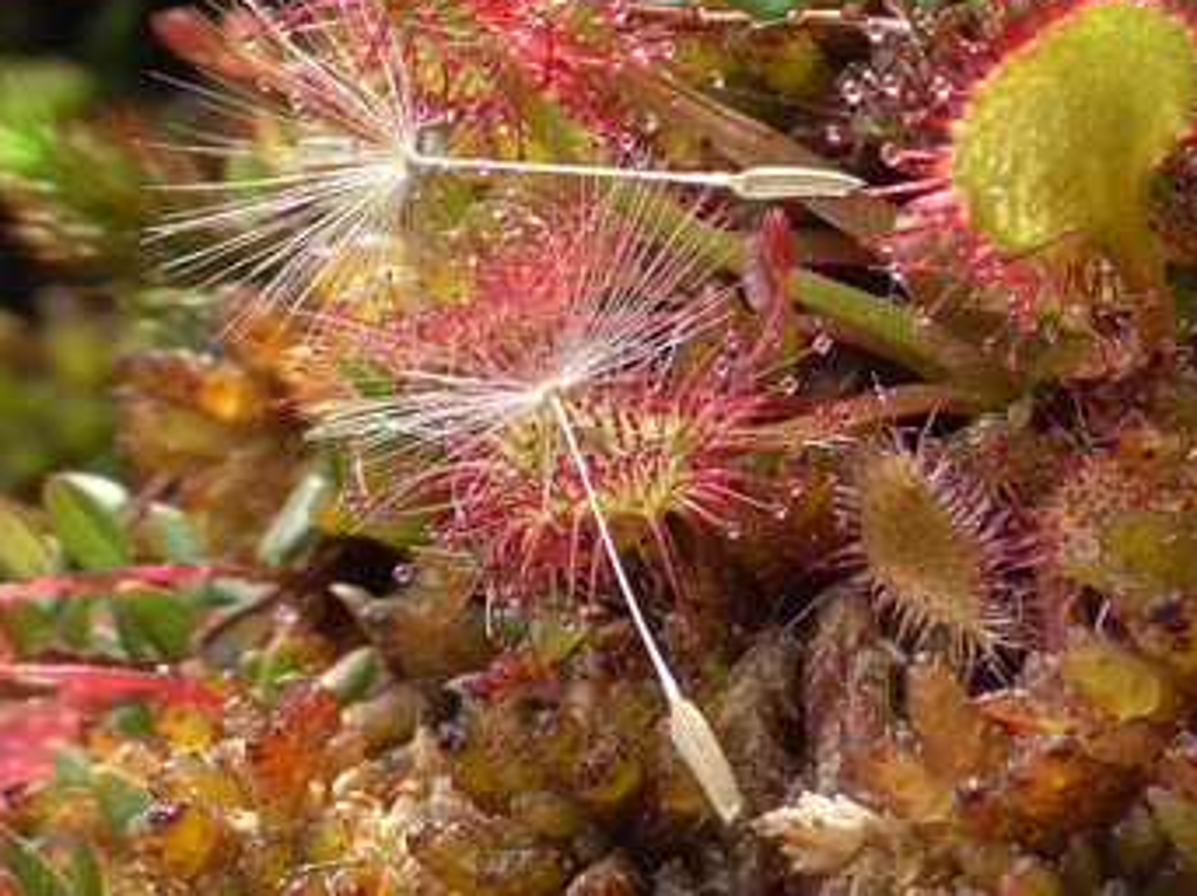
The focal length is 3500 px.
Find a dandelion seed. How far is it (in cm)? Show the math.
Pixel: (558, 421)
Edge pixels: (481, 274), (733, 813)
Apparent size = √((733 - 481)² + (813 - 274)²) = 595 px
Actual size ≈ 1.6 cm
Depth = focal length × actual size / apparent size = 3500 × 1.6 / 595 = 9.4 cm
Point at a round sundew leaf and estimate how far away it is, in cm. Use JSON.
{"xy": [1079, 134], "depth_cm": 8.6}
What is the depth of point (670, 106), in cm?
9.6
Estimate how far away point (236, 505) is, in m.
0.115
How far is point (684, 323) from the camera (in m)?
0.092
